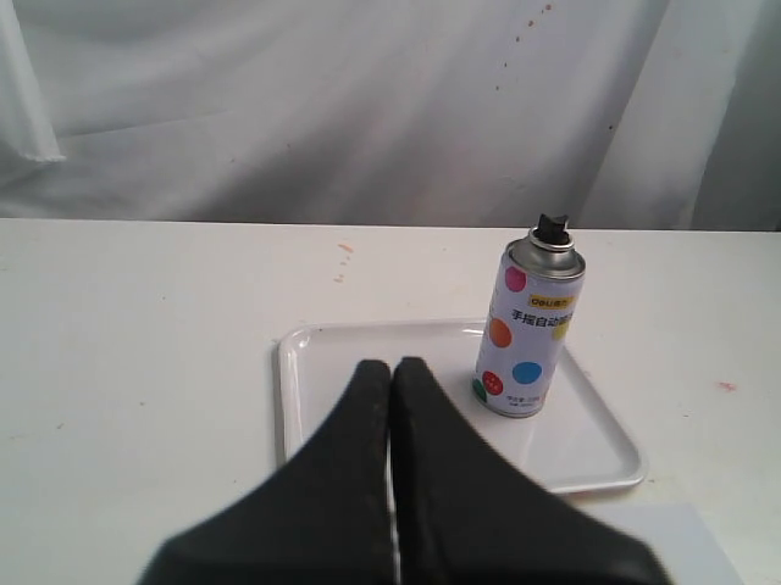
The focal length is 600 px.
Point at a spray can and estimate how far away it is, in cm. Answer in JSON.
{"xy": [527, 336], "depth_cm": 44.6}
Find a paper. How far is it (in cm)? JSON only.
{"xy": [683, 536], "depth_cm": 40.6}
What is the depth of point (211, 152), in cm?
80.3
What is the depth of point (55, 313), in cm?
53.7
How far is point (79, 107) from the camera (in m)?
0.755
